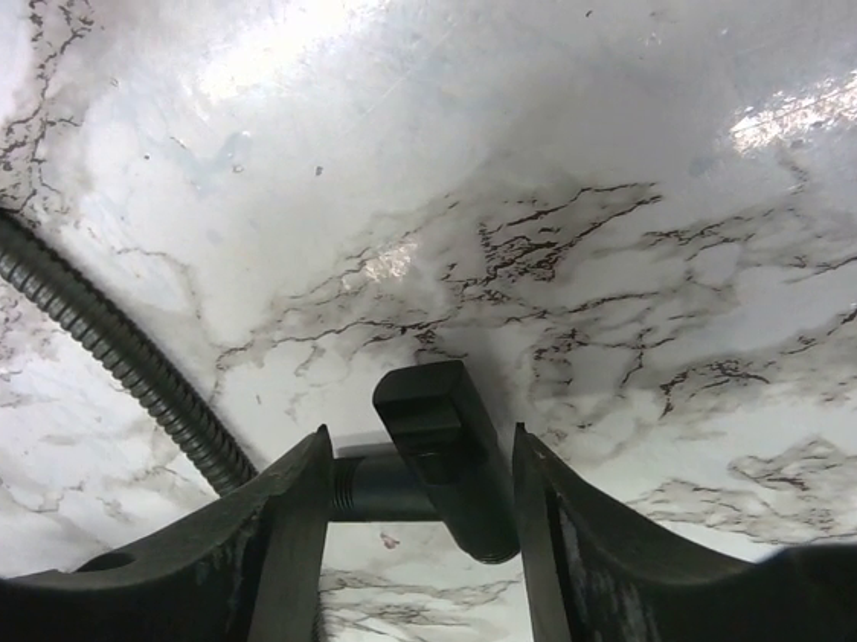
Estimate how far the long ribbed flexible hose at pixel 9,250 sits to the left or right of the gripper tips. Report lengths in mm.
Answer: 120 millimeters to the left.
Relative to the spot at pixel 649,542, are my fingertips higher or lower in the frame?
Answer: Higher.
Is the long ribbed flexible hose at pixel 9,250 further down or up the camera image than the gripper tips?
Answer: Up.
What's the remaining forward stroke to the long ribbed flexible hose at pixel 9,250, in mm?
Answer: Approximately 56 millimeters.
